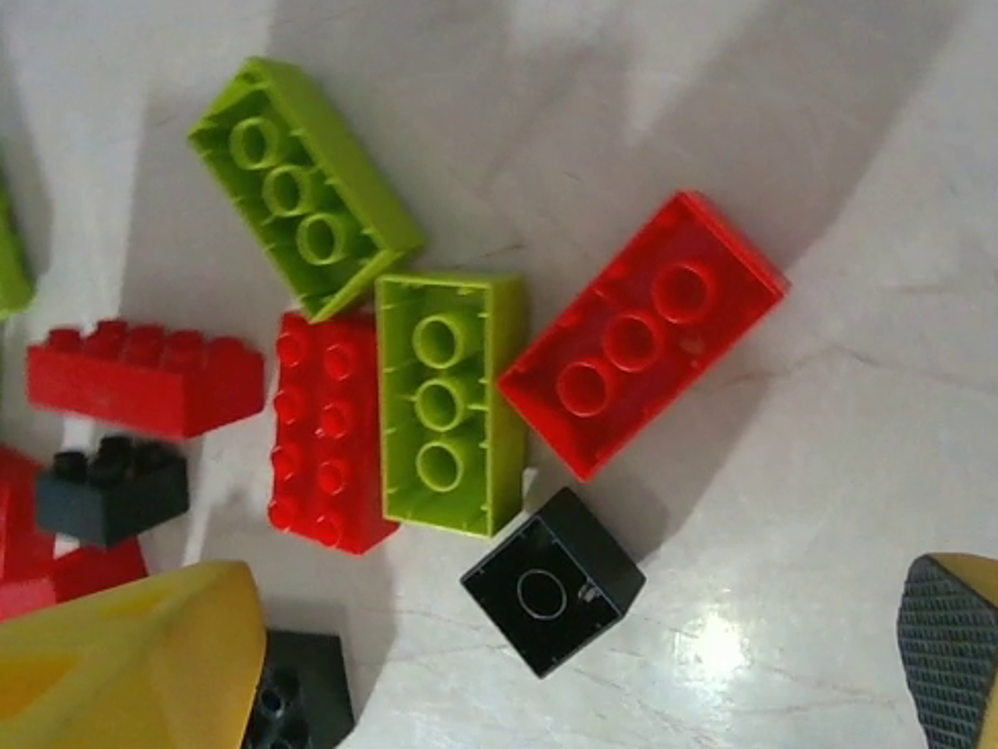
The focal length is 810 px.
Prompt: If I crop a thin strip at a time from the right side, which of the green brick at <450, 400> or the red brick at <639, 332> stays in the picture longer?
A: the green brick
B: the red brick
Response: A: the green brick

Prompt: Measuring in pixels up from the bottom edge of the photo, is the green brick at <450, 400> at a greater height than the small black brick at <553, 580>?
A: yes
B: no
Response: A: yes

